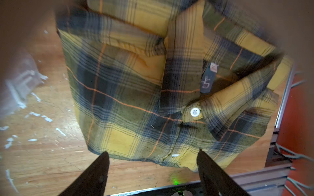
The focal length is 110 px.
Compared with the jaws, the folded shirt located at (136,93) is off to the left.
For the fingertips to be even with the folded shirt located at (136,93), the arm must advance 6 centimeters.
